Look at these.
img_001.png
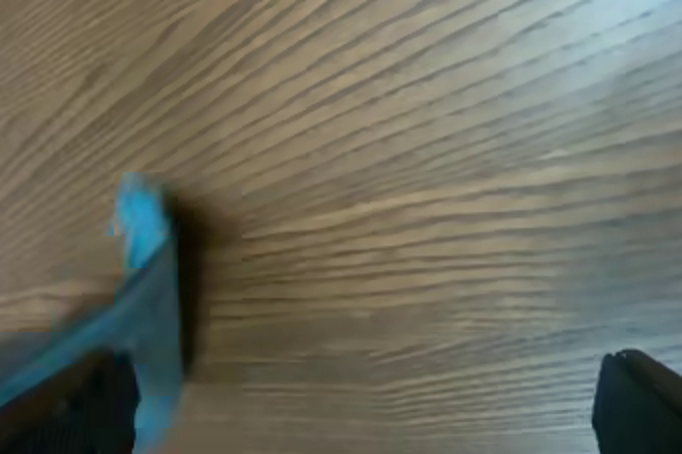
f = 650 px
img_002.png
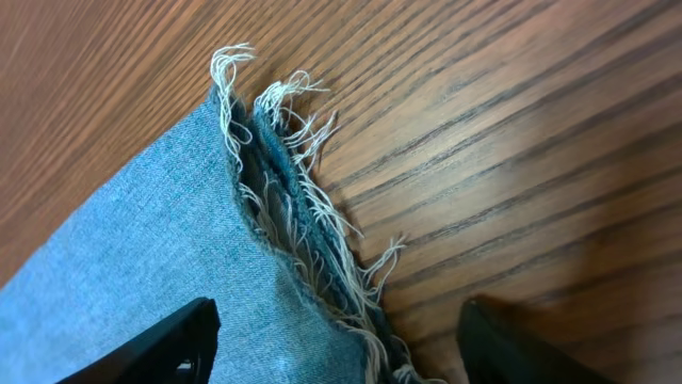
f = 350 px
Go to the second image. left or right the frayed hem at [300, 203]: Left.
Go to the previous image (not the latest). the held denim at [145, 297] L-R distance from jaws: 131 millimetres left.
